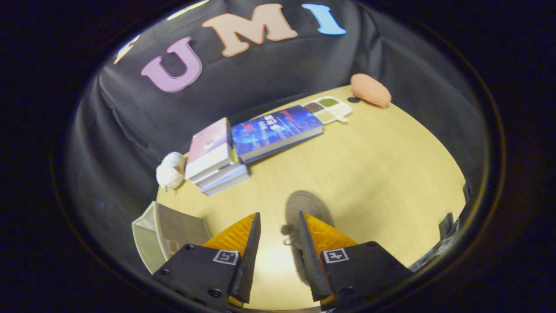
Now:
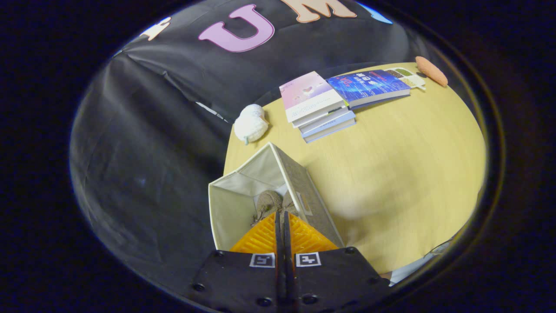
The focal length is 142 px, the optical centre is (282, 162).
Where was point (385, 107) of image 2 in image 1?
[285, 154]
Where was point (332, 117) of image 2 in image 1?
[224, 173]
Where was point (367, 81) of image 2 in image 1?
[271, 125]
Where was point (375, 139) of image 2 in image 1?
[264, 194]
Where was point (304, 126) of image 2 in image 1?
[200, 182]
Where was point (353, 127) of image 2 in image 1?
[247, 181]
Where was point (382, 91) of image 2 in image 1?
[280, 138]
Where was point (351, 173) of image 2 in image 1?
hidden
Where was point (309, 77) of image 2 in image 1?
[216, 126]
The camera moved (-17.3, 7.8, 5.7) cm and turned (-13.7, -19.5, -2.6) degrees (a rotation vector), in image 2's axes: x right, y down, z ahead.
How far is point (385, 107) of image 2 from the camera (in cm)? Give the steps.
Same point in image 1: (285, 154)
Lens distortion: too large to triangulate
Depth by eye: about 33.6 cm
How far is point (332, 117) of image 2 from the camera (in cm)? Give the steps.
Same point in image 1: (224, 173)
Lens distortion: too large to triangulate
Depth by eye: about 37.0 cm
